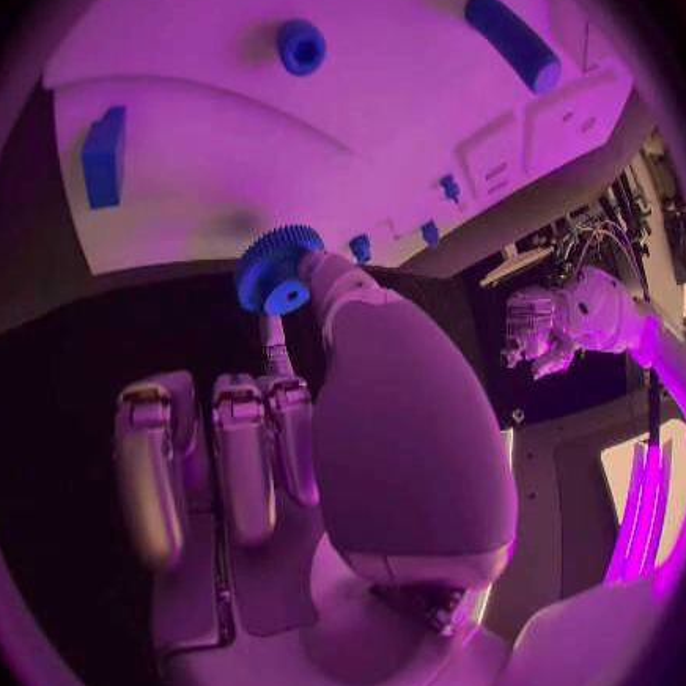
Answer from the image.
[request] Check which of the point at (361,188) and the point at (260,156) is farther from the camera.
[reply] point at (361,188)
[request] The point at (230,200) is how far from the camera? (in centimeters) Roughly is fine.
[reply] 10
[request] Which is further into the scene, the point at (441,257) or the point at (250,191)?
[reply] point at (441,257)
